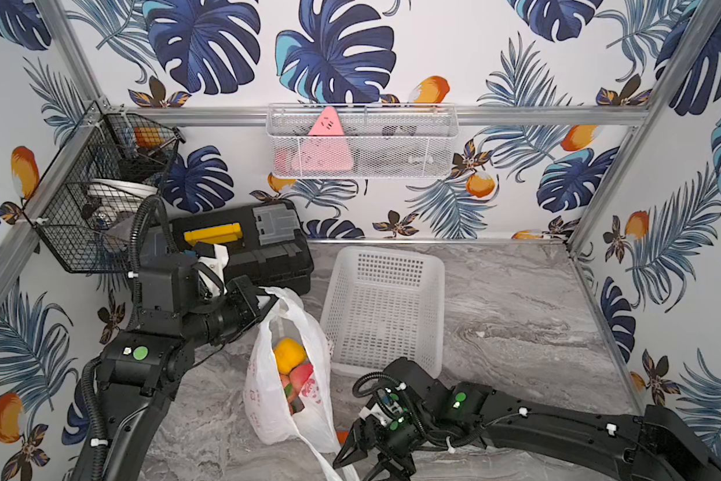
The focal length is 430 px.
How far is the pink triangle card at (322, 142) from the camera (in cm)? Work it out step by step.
Real size ≈ 12.0 cm
Endpoints: (322, 112), (322, 171)
Apparent size = 171 − 112 = 59 px
Distance from the camera = focal length × real size ÷ apparent size = 430 × 12.0 ÷ 59 = 87.5 cm
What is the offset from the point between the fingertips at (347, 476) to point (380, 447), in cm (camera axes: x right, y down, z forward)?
4.9, -7.3, -6.7
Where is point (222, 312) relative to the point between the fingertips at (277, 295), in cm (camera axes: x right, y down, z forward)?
-5.6, 2.1, -11.4
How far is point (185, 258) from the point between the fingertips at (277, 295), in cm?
19.2
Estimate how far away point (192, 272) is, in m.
0.522
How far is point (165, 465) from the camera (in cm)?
85.4
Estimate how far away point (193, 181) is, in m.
1.114
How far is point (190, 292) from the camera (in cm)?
52.5
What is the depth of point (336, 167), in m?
0.918
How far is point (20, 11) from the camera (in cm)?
73.9
